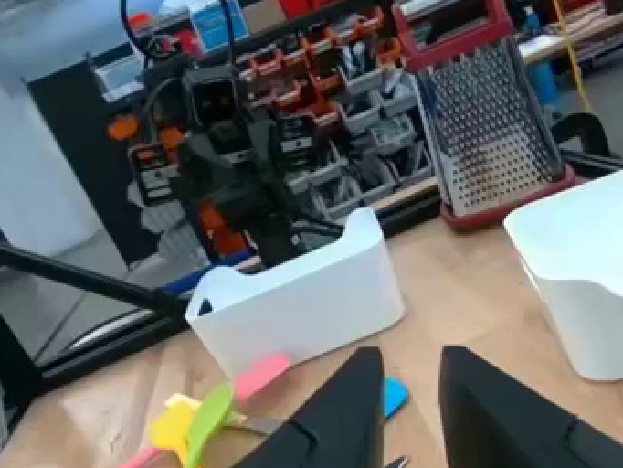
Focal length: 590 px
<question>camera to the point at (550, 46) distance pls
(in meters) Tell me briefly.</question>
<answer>The camera is 2.257 m from the point at (550, 46).</answer>
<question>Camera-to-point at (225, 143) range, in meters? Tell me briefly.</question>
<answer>0.591 m from the camera.</answer>
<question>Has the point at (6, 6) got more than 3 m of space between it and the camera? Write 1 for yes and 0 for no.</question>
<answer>1</answer>
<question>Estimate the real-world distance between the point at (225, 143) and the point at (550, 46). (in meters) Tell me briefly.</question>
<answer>I'd say 2.047 m.</answer>
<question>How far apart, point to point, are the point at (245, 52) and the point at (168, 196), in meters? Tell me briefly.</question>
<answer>My estimate is 1.664 m.</answer>
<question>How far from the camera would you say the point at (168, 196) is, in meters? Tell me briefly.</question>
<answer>Estimated at 0.582 m.</answer>
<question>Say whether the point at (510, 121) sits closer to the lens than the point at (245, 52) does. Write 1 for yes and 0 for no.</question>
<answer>1</answer>
